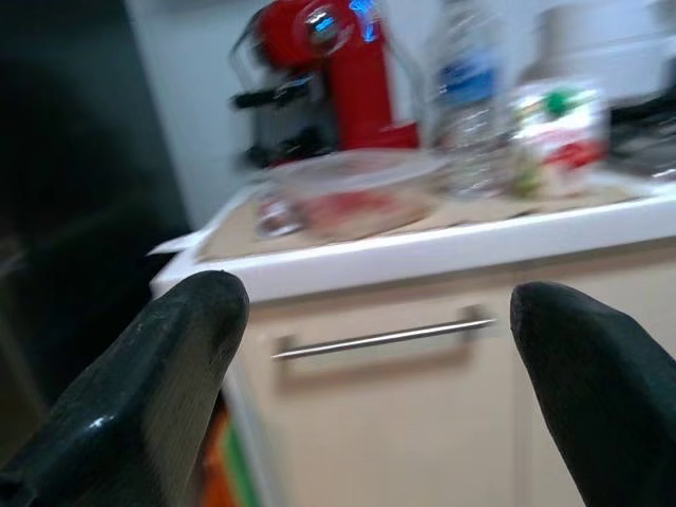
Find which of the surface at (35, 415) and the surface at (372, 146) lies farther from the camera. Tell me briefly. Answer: It's the surface at (372, 146).
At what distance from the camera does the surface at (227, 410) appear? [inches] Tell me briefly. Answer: It's about 17.2 in away.
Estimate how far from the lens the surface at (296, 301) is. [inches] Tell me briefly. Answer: Its depth is about 15.8 in.
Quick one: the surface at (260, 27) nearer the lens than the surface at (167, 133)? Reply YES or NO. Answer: YES
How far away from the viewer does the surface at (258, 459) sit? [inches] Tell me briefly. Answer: It's 18.1 in away.
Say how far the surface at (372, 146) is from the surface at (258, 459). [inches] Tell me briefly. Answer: It comes to 20.4 in.
